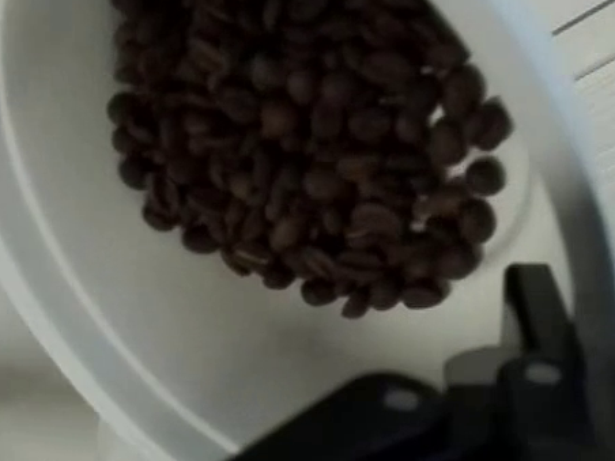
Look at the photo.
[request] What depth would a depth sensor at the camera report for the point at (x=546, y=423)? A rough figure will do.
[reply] 11 cm
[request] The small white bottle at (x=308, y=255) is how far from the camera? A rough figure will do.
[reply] I can't tell, because I don't see any small white bottle.
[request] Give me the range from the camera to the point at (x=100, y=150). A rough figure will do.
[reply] 23 cm
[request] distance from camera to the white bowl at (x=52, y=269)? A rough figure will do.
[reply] 23 cm
